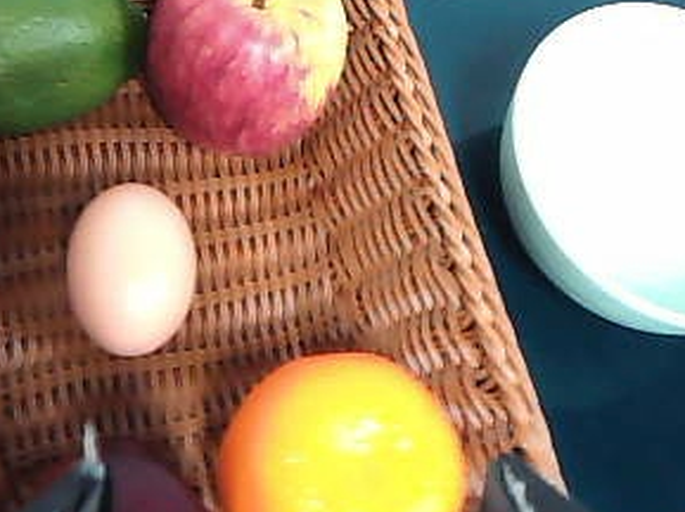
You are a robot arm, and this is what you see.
How far is the point at (183, 39) from me, looking through this camera? Report lengths in cm.
35.9
Give me the range from the camera to the point at (155, 24). Report lengths in cm.
37.2
how far away is the point at (81, 22) from the camera in this shot
Report lengths in cm.
36.0
Estimate how far from the lens the point at (325, 22) is. Report lengths in cm.
37.0
Of the two, the point at (539, 278) and the point at (124, 397), which one is farther back?
point at (539, 278)
Work out how far the point at (401, 280) is from the camera's viewpoint. Report lengths in cm.
38.9
